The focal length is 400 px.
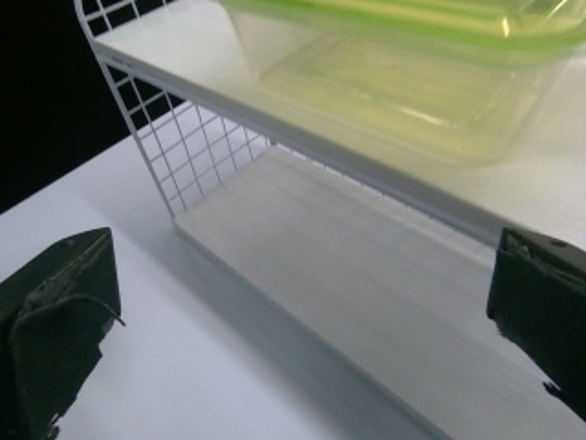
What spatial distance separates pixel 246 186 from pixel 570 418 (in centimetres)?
32.2

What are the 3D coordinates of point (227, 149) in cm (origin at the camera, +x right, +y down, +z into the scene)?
(-8.1, -8.8, 49.1)

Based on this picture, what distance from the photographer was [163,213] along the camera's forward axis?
0.434 m

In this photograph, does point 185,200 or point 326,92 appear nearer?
point 326,92

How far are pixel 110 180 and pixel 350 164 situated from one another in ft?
1.338

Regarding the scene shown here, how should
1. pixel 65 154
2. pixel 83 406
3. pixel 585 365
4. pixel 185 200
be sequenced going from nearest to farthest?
pixel 585 365 < pixel 83 406 < pixel 185 200 < pixel 65 154

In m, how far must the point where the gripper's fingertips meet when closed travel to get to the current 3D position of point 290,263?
0.242

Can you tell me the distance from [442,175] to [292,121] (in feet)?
0.219

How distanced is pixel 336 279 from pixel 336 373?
0.075m

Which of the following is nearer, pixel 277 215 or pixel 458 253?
pixel 458 253

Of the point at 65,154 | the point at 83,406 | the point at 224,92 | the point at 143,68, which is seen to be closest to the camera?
the point at 224,92

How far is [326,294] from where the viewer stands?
1.076 ft

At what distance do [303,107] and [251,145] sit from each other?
1.041ft

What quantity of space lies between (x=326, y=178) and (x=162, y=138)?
250 millimetres

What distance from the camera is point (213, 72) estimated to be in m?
0.215

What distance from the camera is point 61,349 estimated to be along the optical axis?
0.221 feet

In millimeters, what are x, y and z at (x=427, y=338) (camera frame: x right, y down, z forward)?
(98, 86, 295)

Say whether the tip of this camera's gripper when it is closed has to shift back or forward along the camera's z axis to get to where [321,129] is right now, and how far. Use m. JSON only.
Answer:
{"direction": "forward", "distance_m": 0.055}

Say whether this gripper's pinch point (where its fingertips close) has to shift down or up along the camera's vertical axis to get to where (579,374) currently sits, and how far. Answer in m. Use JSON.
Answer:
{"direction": "down", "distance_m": 0.019}

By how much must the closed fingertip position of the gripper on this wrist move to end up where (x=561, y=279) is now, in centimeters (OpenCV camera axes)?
(4.6, 0.2, -3.9)

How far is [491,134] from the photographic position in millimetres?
149

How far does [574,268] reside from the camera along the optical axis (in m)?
0.074

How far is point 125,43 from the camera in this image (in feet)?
0.858

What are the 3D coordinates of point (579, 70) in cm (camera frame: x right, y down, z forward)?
(12.2, -6.4, 17.7)

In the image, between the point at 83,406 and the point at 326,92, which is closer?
the point at 326,92

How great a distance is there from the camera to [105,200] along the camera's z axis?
458mm

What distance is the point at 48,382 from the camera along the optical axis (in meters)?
0.064
